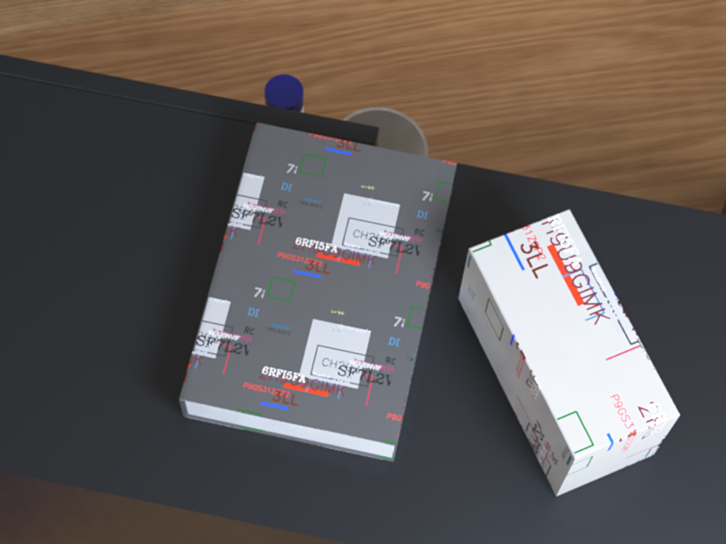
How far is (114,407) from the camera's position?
911 mm

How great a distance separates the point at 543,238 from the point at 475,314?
0.07 metres

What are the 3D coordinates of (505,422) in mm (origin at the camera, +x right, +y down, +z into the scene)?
(83, 88, 913)

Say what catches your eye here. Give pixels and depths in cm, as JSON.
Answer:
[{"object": "book", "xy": [320, 292], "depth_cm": 90.9}]

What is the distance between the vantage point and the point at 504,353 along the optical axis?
0.89 metres

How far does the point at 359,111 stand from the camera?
4.467 feet

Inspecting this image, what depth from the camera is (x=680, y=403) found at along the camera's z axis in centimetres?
92.0

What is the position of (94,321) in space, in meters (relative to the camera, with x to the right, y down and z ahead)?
(-0.159, 0.029, 0.932)

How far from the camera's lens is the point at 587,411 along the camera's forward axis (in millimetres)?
839

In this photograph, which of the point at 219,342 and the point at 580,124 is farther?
the point at 580,124

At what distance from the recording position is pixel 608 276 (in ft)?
3.12

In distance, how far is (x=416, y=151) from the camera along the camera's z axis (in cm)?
137.4

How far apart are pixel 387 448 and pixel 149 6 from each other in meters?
1.48

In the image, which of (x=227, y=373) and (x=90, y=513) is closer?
(x=227, y=373)

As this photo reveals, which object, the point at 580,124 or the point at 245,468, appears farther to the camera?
the point at 580,124

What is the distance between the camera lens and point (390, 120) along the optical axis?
1.37 m

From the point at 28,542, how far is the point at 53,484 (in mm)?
182

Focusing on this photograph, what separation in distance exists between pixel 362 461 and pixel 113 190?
0.755 ft
